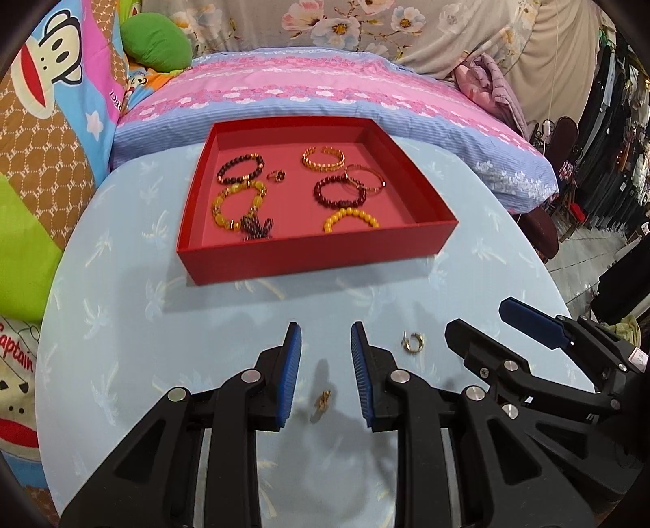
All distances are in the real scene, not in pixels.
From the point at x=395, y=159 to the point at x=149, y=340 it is 33.5 centimeters.
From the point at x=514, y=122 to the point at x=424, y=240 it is 106.4 centimeters.
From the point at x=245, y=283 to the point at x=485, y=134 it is 68.0 centimeters.
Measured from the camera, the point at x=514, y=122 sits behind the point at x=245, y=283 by 51.1 centimeters.
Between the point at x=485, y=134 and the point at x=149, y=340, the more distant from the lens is the point at x=485, y=134.
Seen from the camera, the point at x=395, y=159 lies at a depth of 29.5 centimeters.
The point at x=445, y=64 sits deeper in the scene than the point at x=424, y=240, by 60.0 centimeters.
